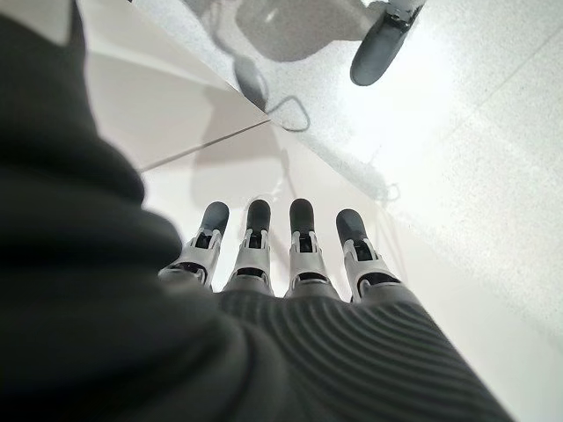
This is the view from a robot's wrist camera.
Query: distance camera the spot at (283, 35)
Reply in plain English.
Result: In camera coordinates, the spot at (283, 35) has a depth of 510 mm.
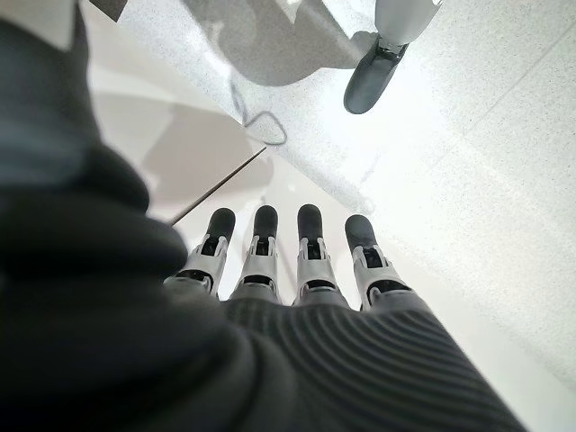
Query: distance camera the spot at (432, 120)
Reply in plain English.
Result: In camera coordinates, the spot at (432, 120) has a depth of 520 mm.
